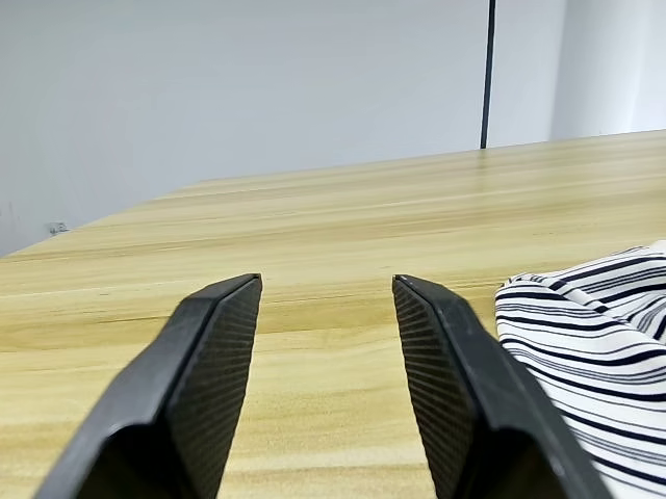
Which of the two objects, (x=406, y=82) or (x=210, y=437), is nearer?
(x=210, y=437)

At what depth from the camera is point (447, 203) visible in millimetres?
402

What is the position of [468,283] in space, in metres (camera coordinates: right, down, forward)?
(0.091, 0.012, 0.214)

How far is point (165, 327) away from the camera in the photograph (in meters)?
0.064

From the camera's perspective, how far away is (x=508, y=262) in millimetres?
235

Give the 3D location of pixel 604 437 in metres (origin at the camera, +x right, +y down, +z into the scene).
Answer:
(0.091, 0.058, 0.105)

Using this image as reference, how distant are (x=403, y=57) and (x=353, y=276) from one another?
113.6cm

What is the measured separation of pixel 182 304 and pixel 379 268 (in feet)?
0.630

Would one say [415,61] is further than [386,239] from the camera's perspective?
Yes

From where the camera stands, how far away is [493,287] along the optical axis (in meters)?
0.203

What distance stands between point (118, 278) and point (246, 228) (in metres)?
0.153

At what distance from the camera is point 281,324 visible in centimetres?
19.3

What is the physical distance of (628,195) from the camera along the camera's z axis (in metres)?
0.345

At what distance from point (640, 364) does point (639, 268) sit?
0.097 m

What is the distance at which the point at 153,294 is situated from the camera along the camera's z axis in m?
0.250

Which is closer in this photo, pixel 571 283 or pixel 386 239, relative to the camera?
pixel 571 283

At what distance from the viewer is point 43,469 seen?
0.115 meters
